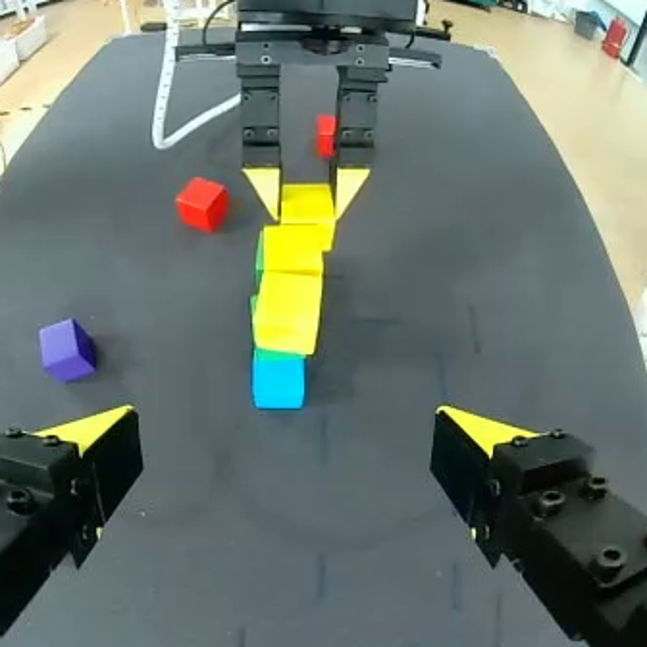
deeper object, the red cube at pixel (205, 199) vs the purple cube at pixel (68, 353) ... red cube
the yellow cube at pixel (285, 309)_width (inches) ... 1.2
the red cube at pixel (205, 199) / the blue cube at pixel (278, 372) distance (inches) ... 6.1
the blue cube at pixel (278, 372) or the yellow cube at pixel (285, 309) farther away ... blue cube
